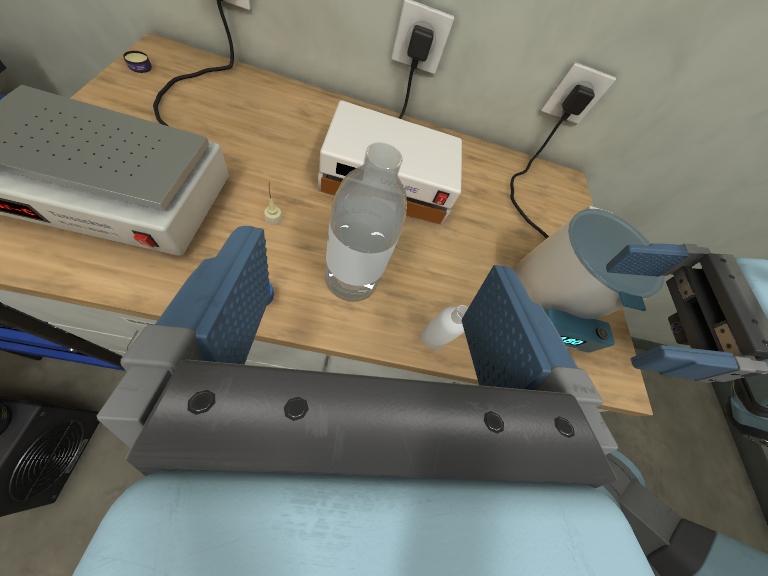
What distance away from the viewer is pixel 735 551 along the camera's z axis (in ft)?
1.630

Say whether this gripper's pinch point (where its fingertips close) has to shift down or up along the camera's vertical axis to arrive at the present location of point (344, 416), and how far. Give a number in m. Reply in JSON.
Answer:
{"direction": "down", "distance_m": 0.030}

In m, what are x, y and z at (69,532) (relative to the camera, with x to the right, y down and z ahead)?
(-0.798, 0.620, 0.737)

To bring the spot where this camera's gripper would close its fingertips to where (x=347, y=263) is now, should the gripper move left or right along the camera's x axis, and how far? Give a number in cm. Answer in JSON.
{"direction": "left", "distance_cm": 3.5}

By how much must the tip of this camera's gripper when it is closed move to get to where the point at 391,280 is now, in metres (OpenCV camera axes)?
(0.014, -0.007, 0.286)

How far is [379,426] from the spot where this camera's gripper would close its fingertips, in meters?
0.079

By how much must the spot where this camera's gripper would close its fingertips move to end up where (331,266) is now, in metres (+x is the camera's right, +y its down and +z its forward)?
(-0.057, -0.021, 0.203)

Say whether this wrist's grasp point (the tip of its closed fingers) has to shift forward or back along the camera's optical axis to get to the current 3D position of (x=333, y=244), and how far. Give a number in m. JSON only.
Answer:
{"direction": "forward", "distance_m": 0.167}

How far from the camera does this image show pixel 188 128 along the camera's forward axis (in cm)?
45.8

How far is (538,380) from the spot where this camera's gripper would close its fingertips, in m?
0.073

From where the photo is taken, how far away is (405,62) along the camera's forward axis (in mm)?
521

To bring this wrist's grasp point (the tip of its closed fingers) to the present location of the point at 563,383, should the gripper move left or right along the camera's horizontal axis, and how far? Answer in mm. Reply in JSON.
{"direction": "right", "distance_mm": 55}

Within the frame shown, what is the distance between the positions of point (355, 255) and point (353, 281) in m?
0.053

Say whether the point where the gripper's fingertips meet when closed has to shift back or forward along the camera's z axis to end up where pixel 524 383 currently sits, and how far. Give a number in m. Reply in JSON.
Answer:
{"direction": "back", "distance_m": 0.036}

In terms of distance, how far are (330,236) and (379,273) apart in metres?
0.073

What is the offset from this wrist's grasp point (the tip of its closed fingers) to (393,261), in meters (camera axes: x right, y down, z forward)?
(0.017, -0.036, 0.302)

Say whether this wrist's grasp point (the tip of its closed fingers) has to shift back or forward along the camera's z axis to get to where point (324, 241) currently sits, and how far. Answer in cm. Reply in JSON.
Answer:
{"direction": "forward", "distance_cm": 29.0}

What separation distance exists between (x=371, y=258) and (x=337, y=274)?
0.060 metres

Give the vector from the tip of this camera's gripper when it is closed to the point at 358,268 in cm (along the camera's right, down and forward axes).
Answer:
(-2.4, -1.7, 17.8)

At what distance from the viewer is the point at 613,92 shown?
52.4 centimetres
